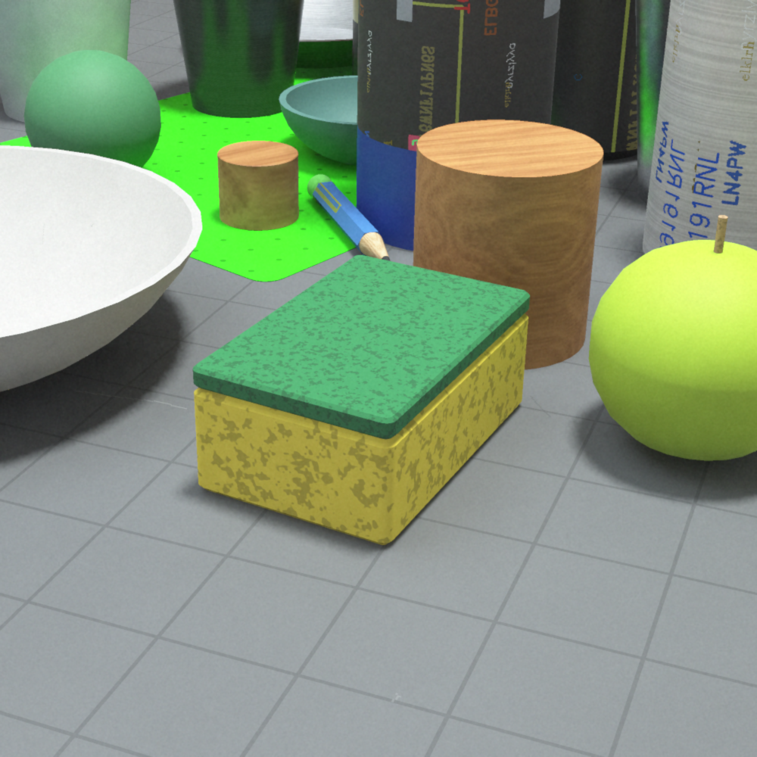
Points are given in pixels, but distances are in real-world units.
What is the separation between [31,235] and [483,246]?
0.576 feet

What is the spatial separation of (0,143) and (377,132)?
214 mm

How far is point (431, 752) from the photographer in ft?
0.915

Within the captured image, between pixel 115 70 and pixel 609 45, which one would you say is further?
pixel 609 45

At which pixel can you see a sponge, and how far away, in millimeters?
(360,395), 337 millimeters

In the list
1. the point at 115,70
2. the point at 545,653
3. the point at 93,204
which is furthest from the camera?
the point at 115,70

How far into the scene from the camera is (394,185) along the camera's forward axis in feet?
1.691

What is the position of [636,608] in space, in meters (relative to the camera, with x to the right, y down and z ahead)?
(0.062, 0.055, 0.324)

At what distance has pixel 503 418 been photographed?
400 mm

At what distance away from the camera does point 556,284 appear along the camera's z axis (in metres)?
0.424

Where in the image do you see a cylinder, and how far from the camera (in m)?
(258, 185), 0.530 m

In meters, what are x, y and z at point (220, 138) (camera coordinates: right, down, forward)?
(-0.075, -0.114, 0.645)

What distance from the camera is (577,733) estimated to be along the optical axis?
285 mm

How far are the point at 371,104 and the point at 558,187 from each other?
0.413 ft

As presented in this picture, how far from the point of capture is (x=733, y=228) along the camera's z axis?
1.562 ft

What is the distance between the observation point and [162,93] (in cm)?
71.5

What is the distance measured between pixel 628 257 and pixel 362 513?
222mm

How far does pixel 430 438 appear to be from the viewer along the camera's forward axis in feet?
1.151

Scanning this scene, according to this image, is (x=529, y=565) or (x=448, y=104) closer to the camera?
(x=529, y=565)
